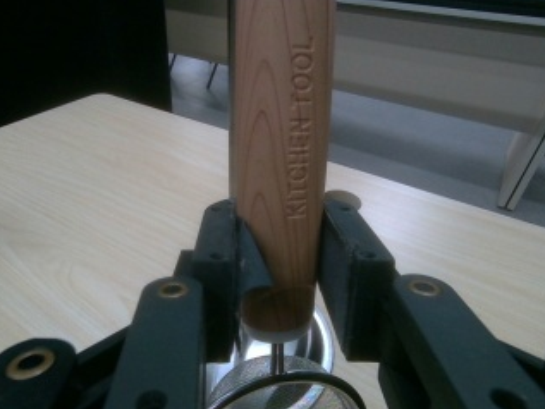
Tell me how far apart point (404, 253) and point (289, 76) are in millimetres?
357

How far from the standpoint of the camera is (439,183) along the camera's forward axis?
168.4cm

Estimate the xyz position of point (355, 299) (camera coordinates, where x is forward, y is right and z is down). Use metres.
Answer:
(0.078, 0.017, 0.020)

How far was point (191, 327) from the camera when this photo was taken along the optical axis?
5.9 centimetres

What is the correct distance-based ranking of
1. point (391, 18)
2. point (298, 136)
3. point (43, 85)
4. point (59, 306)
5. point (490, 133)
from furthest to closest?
point (490, 133) > point (391, 18) > point (43, 85) > point (59, 306) > point (298, 136)

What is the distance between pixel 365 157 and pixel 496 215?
138.2cm

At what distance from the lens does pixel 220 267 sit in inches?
2.91

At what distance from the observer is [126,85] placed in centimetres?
139.5

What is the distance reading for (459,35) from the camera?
129.7cm

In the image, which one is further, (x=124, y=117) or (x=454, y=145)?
(x=454, y=145)

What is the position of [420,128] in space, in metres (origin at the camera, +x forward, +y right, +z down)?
(2.105, 0.803, -0.418)

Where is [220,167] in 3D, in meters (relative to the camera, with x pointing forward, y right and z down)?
(0.512, -0.072, -0.051)

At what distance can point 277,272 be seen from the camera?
0.093m

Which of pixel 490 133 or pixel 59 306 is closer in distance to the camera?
pixel 59 306

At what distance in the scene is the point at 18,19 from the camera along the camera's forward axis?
1.032 m

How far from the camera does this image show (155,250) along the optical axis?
37.9 cm

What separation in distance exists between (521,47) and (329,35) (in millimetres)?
1473

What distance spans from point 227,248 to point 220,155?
47.2 centimetres

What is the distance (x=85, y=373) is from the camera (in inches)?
2.39

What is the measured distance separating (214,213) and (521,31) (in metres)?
1.481

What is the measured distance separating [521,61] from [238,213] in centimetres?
149.8

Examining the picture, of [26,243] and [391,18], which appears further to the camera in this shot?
[391,18]

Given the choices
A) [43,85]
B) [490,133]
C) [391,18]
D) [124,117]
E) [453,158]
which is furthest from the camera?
[490,133]
